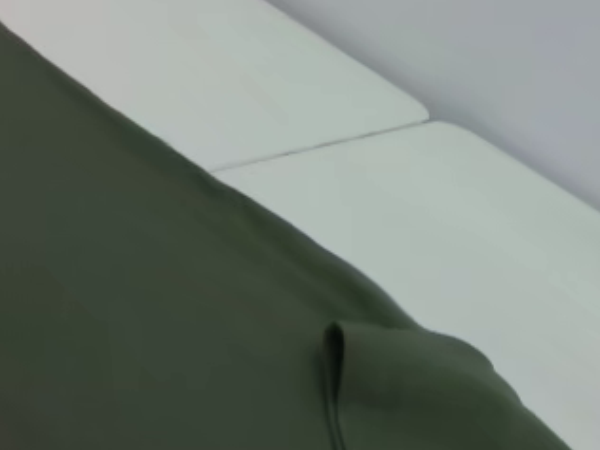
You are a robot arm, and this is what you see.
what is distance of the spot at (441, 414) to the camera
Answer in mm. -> That's 491 millimetres.
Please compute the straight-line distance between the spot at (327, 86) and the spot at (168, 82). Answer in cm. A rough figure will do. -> I'd say 15 centimetres.
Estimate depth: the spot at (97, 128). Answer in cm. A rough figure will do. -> The camera is 62 centimetres from the spot at (97, 128).
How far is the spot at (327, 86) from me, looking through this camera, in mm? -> The spot at (327, 86) sits about 830 millimetres away.
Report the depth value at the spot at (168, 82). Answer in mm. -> Around 718 millimetres.
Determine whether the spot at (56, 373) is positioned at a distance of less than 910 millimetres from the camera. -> Yes.
